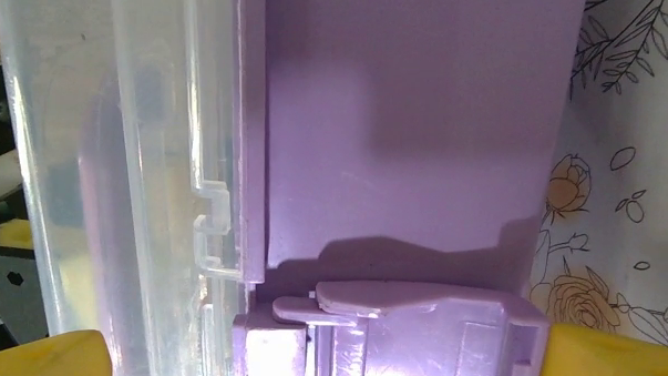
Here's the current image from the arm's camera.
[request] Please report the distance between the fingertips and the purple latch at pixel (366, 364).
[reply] Around 1.0 centimeters, I'd say.
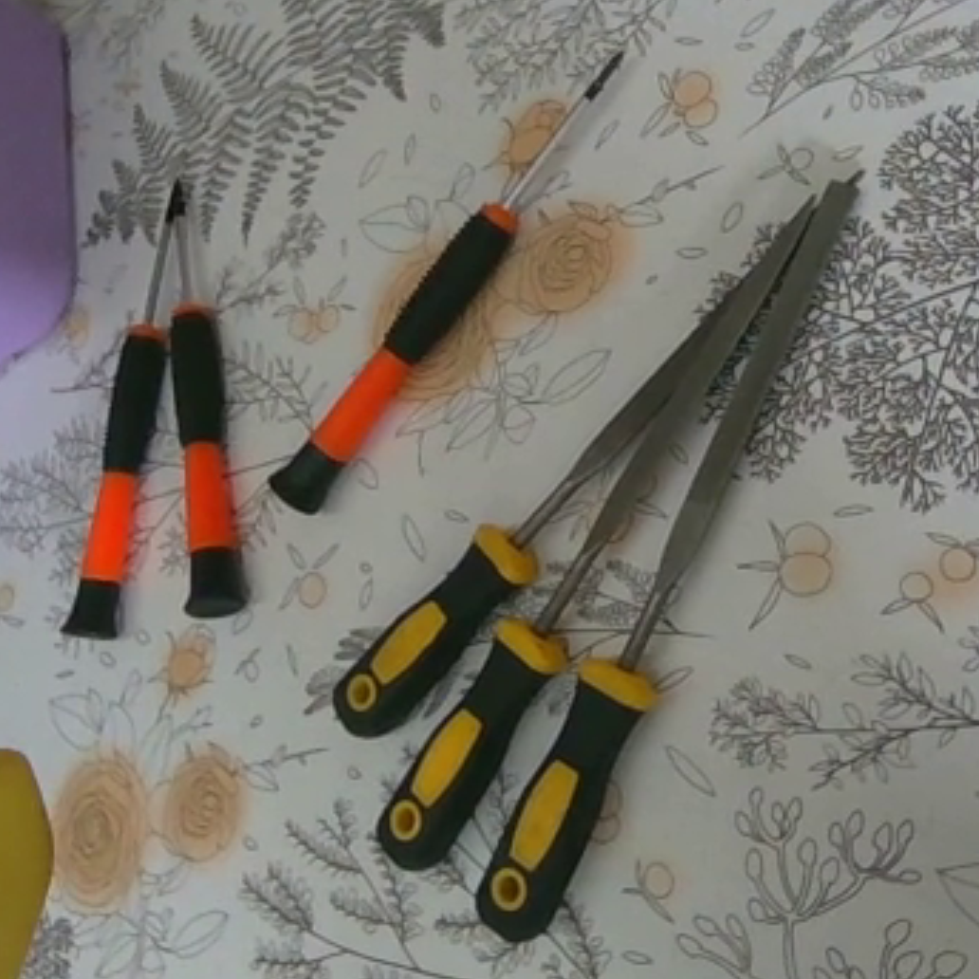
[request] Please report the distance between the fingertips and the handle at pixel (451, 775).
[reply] Around 16.0 centimeters, I'd say.
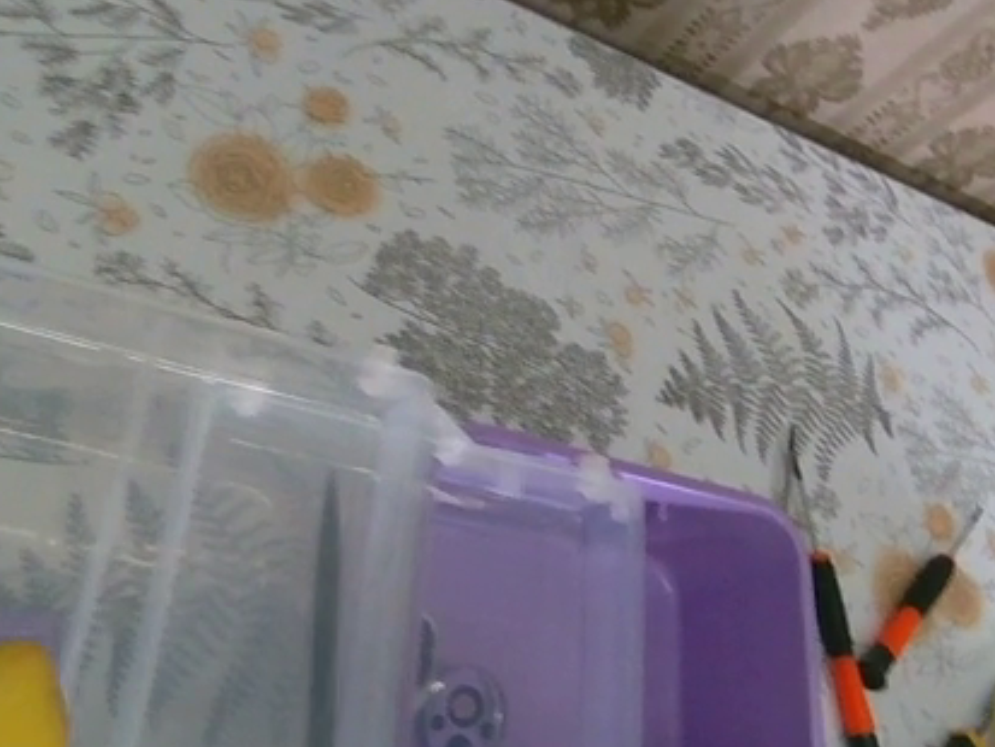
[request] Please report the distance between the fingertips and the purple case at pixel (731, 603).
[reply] Around 28.7 centimeters, I'd say.
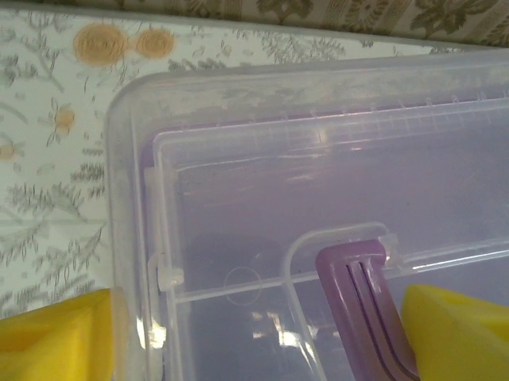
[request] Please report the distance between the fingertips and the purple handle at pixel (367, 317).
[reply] Around 3.2 centimeters, I'd say.
